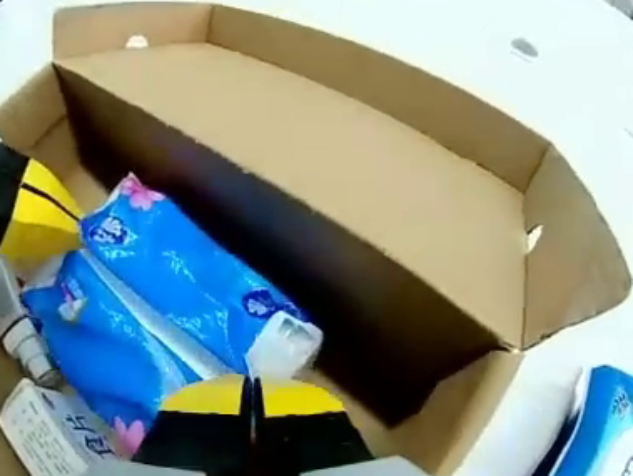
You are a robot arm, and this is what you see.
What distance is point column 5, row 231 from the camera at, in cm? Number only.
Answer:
10.0
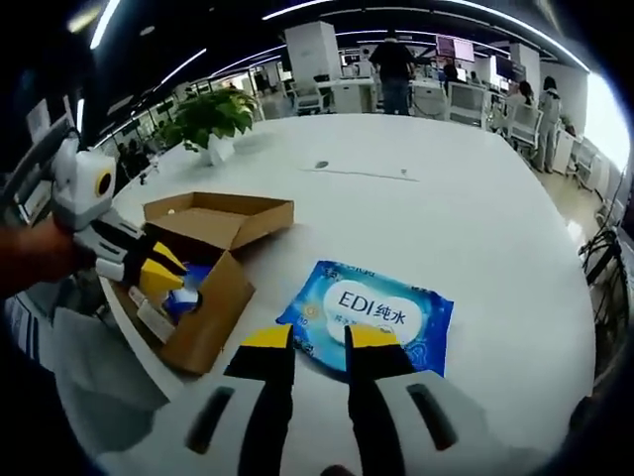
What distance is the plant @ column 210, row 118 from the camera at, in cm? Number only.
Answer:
56.3
